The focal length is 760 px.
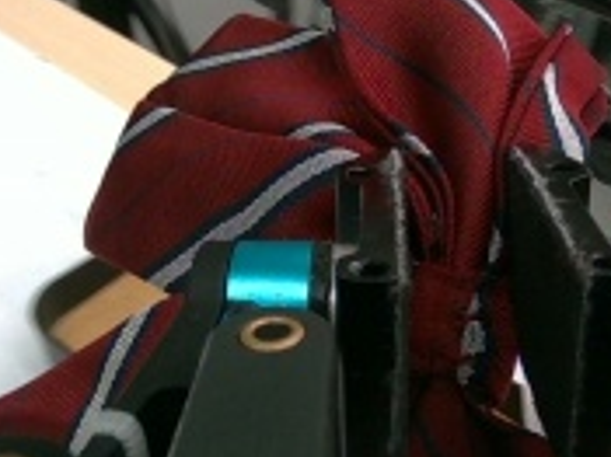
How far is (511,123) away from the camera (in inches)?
4.45

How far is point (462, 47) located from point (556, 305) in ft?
0.165

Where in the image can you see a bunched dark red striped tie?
(336, 186)

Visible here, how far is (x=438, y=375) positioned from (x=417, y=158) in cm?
3.3

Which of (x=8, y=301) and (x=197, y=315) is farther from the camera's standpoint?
(x=8, y=301)

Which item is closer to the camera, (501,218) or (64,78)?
(501,218)

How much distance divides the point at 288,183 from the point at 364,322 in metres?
0.045

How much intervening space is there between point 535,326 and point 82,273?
26.4 cm

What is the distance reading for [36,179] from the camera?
0.414m

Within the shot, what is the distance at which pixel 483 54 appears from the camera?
116 mm

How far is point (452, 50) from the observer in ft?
0.386

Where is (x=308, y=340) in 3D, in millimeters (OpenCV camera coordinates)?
(0, 10, 67)

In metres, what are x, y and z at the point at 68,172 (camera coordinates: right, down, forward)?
(-0.126, -0.031, 0.419)

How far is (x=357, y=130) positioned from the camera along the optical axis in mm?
124

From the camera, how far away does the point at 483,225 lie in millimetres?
106

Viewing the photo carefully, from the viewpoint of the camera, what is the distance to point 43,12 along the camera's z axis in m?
0.566

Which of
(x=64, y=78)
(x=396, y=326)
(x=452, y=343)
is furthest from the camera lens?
(x=64, y=78)

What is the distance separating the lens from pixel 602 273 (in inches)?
2.89
